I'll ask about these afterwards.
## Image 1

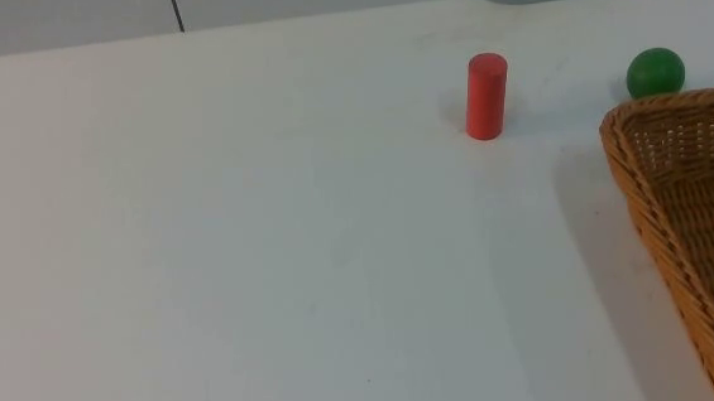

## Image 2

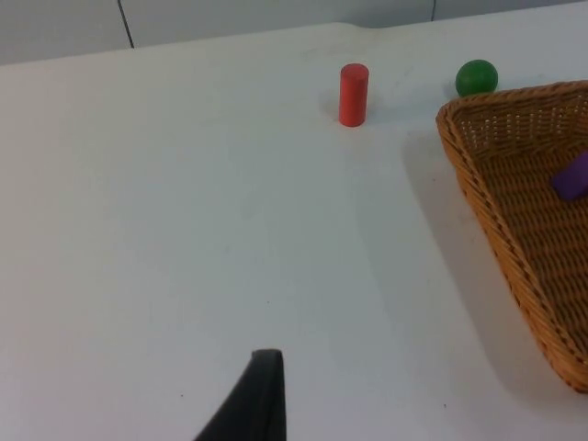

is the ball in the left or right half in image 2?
right

